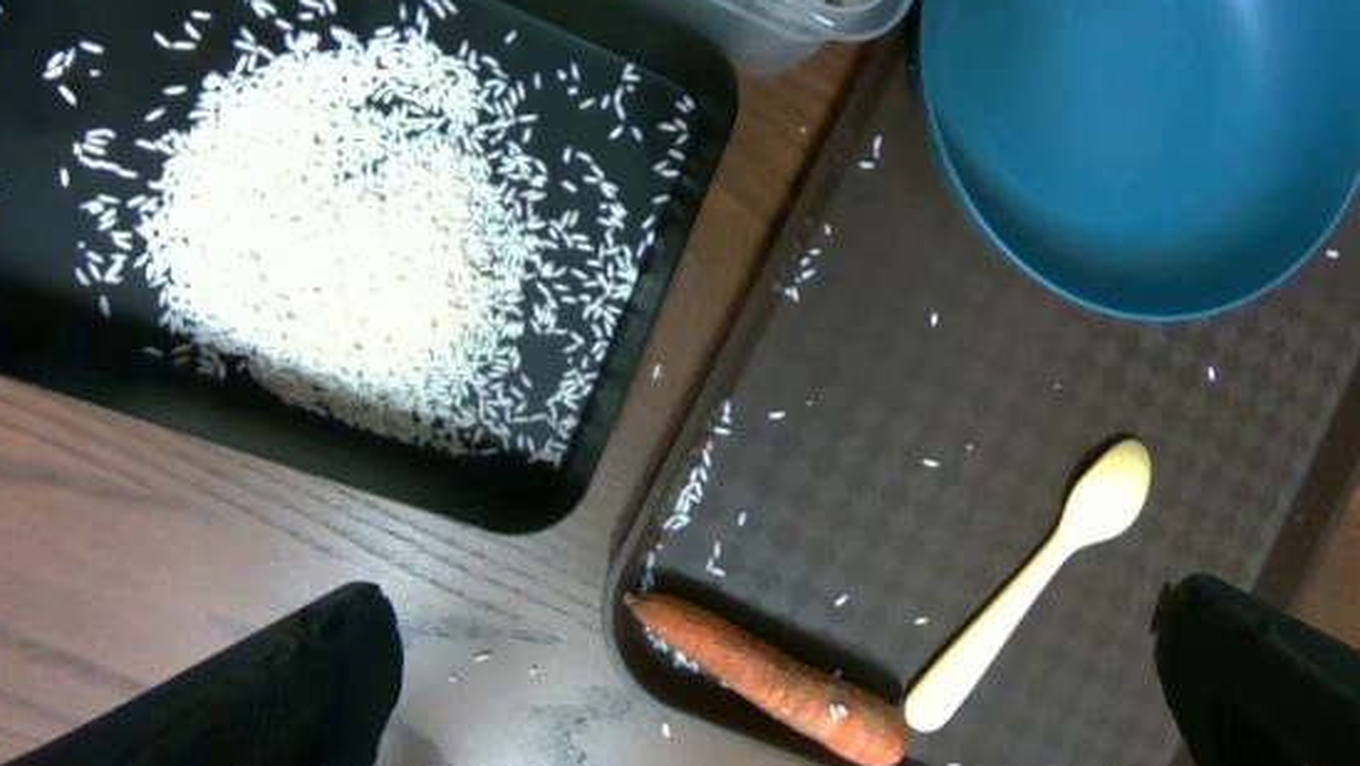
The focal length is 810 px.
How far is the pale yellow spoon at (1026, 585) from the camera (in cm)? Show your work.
Actual size ≈ 16.0 cm
Opposite edges: (904, 716), (1148, 455)
Size in the image = √((1148 - 904)² + (716 - 455)²) = 357 px
Distance from the camera = focal length · actual size / size in the image = 810 · 16.0 / 357 = 36.3 cm
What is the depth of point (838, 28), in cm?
23.3
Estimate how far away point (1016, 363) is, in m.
0.35
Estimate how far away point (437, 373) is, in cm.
30.4
